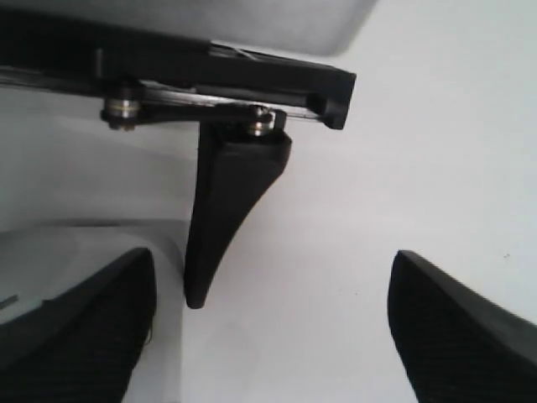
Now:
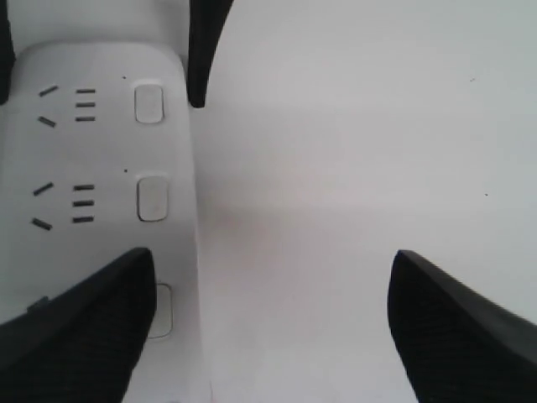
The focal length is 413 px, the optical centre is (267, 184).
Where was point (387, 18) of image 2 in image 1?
[411, 179]
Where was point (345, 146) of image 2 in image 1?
[367, 343]
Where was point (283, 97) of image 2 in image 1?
[295, 276]
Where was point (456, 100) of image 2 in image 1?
[490, 281]
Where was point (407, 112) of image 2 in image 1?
hidden
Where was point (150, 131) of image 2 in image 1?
hidden
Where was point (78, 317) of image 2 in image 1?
on the gripper
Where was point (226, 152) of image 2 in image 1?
[226, 353]
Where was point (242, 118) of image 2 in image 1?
[247, 305]
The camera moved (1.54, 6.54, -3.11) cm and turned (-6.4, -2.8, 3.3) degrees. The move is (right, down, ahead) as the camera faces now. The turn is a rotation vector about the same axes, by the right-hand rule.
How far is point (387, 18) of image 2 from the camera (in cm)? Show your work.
In image 1: (411, 179)
Lens distortion: small
Without the rotation = (411, 179) rotated by (6.4, 2.8, -3.3) degrees = (434, 123)
Disparity in y = 123 - 18 = 105 px
Pixels from centre = 123 - 184 = -61 px
Depth = (focal length * move down - pixels from centre * move ahead) / disparity = (413 * 6.54 - (-61) * (-3.11)) / 105 = (2701.02 - 189.71) / 105 = 2511.31 / 105 = 23.9 cm
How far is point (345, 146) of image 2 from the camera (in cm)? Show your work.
In image 1: (367, 343)
Lens distortion: small
Without the rotation = (367, 343) rotated by (6.4, 2.8, -3.3) degrees = (392, 287)
Disparity in y = 287 - 146 = 141 px
Pixels from centre = 287 - 184 = 103 px
Depth = (focal length * move down - pixels from centre * move ahead) / disparity = (413 * 6.54 - 103 * (-3.11)) / 141 = (2701.02 - (-320.33)) / 141 = 3021.35 / 141 = 21.4 cm
